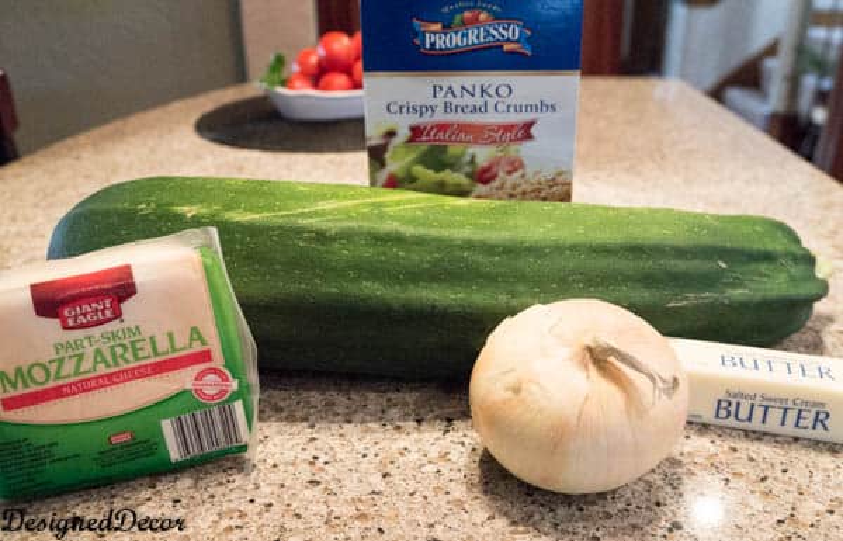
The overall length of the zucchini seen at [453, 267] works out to 38.1 centimetres.
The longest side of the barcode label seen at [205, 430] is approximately 3.7 centimetres.
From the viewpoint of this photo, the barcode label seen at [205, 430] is 47.3 centimetres away.
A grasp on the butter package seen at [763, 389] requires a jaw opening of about 3.7 centimetres.
